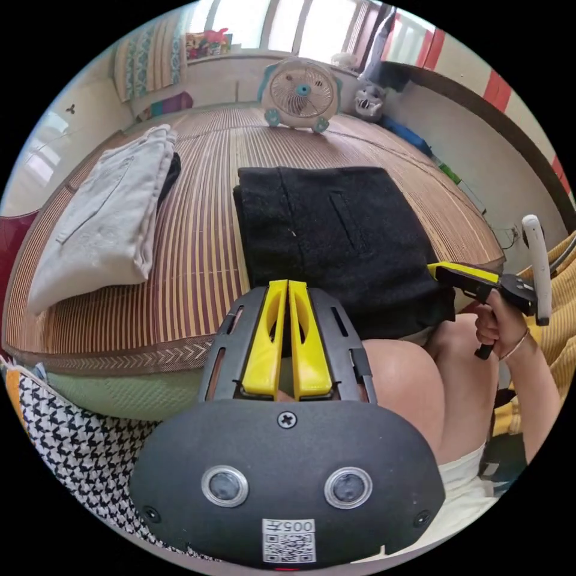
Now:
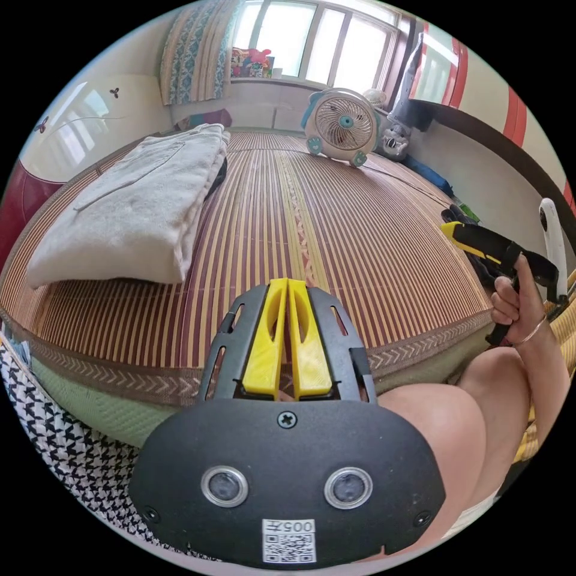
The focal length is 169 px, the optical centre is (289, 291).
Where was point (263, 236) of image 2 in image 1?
[210, 225]
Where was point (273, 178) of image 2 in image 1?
[224, 163]
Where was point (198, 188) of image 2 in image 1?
[145, 204]
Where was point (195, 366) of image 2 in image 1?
[167, 339]
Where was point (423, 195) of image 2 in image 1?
[393, 156]
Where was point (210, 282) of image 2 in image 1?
[170, 274]
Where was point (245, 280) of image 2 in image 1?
[195, 267]
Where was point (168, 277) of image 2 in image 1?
[135, 279]
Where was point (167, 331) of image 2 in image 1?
[145, 318]
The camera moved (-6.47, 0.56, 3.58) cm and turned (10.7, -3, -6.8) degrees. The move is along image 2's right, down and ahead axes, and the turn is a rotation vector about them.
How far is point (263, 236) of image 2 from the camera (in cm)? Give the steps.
Same point in image 1: (210, 225)
Lens distortion: too large to triangulate
Depth ≈ 22.3 cm
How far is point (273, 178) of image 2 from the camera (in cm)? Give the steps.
Same point in image 1: (224, 163)
Lens distortion: too large to triangulate
Depth ≈ 33.3 cm
